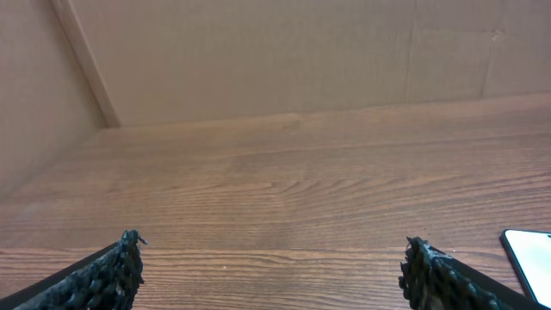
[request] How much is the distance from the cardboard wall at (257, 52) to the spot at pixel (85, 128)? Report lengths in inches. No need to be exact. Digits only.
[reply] 18
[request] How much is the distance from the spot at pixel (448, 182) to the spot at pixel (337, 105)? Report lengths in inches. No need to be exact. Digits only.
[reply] 12
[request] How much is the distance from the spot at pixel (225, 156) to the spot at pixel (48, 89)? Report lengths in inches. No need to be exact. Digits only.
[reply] 17
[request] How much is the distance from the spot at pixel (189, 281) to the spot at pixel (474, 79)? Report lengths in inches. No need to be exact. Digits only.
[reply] 24
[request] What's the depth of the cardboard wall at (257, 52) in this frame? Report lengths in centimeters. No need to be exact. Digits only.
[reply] 57
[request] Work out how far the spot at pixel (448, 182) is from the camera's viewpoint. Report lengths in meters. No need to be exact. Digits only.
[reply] 0.36
